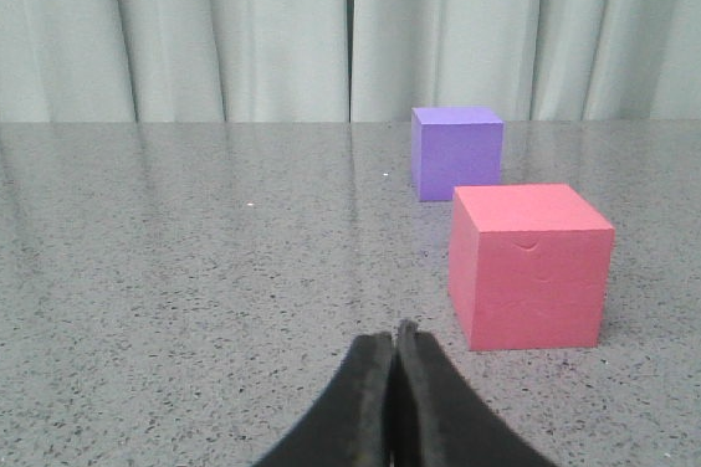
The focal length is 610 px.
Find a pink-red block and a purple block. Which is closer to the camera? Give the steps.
Pink-red block: at (531, 246), depth ≈ 26.2 cm
Purple block: at (456, 140), depth ≈ 44.7 cm
Comparison: 26.2 < 44.7
Closer: pink-red block
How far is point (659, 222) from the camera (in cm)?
42.9
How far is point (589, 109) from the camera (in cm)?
73.7
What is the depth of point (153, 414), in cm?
24.0
